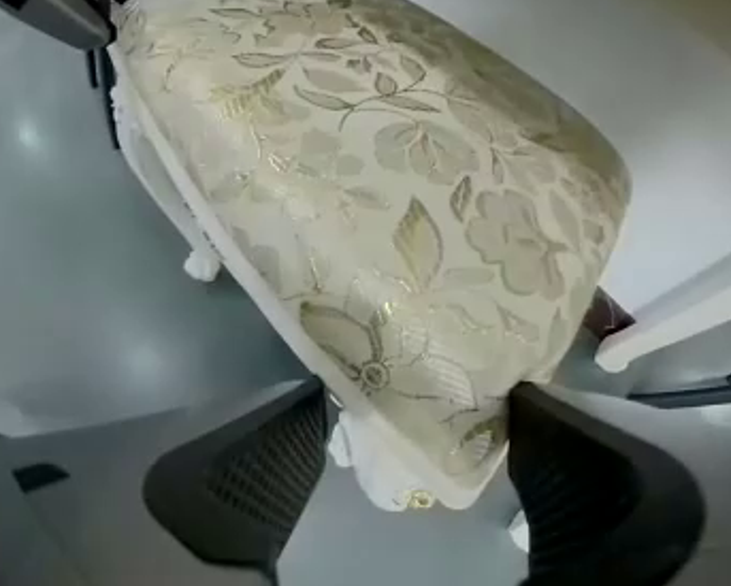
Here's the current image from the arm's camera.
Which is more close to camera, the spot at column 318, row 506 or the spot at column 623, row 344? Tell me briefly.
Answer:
The nearer one is the spot at column 318, row 506.
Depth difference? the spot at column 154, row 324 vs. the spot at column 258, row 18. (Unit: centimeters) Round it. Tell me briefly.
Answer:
36 centimeters behind.
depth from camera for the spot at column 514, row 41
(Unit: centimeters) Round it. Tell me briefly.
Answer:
38 centimeters.
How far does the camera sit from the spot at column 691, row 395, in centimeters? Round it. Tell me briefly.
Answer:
Close to 44 centimeters.
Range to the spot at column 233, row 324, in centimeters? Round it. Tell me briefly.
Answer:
Depth: 50 centimeters.
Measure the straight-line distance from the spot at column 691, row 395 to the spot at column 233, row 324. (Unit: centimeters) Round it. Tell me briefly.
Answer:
Approximately 83 centimeters.
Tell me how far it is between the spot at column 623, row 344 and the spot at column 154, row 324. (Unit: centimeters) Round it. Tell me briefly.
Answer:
My estimate is 78 centimeters.
